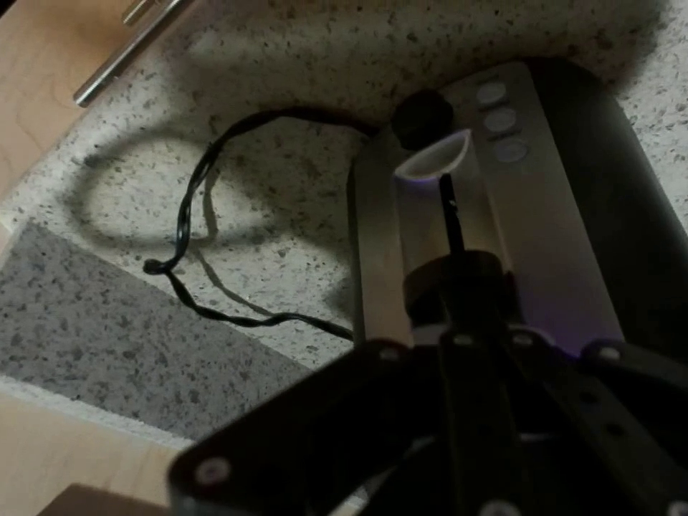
Taking the surface at (526, 128) as the reference, the surface at (483, 27) is farther away by 1.4 inches.
The distance between the lens and the surface at (62, 35) is 18.3 inches.
The camera is separated from the surface at (55, 416) by 12.9 inches.
As far as I can tell, the surface at (74, 487) is 12.6 inches from the camera.
The surface at (256, 352) sits 18.0 inches from the camera.
